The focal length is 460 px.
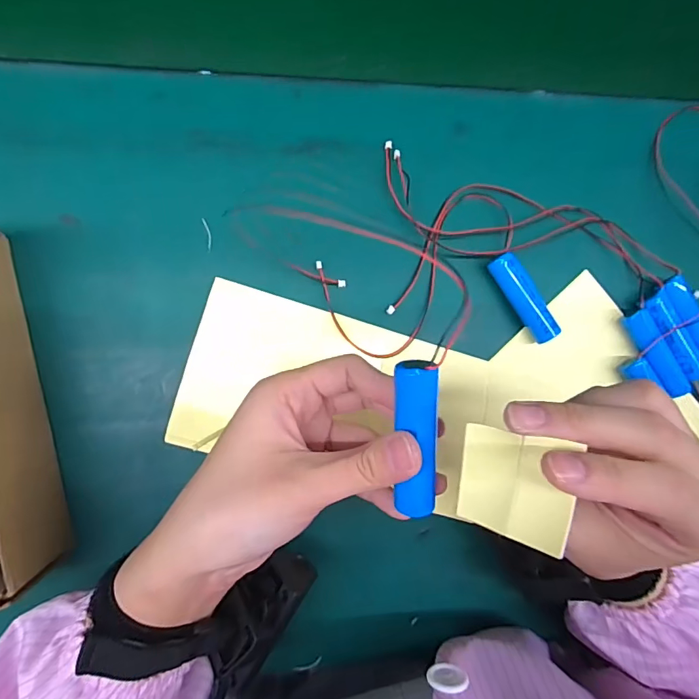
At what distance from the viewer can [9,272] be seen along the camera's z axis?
0.281 m

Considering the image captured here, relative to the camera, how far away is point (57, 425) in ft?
0.945

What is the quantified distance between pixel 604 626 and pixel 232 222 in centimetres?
32.9

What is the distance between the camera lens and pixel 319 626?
30.8 centimetres

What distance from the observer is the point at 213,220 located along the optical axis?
30.4cm

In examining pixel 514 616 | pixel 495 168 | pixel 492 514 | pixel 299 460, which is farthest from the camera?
pixel 495 168

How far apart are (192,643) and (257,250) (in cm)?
22.2

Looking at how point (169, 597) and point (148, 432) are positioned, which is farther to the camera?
point (148, 432)

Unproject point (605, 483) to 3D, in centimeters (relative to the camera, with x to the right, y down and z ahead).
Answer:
(8.1, 4.2, 14.7)

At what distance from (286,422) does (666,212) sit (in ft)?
1.075

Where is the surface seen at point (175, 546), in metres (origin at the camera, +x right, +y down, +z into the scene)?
(-0.074, 0.083, 0.196)

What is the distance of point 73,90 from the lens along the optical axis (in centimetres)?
29.8

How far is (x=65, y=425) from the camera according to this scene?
0.949ft

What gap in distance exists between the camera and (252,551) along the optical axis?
0.613 feet

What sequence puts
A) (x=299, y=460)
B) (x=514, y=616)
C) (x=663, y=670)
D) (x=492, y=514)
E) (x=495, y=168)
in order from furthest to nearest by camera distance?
(x=495, y=168), (x=514, y=616), (x=663, y=670), (x=299, y=460), (x=492, y=514)

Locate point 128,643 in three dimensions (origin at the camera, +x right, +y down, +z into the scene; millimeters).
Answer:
(-95, 127, 200)

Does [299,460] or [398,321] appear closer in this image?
[299,460]

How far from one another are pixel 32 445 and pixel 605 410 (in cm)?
29.0

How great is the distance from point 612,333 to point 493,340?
9.5cm

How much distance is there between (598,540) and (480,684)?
0.107 metres

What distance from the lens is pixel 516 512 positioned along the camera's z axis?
17.0 centimetres

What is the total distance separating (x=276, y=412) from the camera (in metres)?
0.207

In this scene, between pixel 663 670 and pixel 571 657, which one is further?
pixel 571 657
